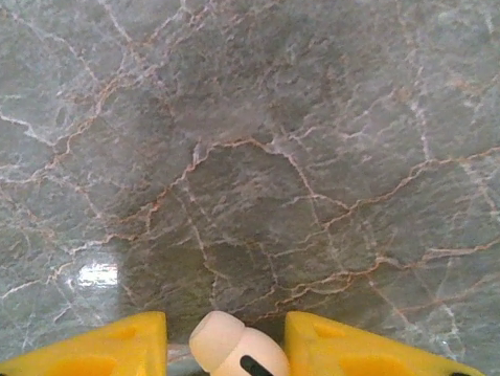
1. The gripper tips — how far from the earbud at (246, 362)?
11 mm
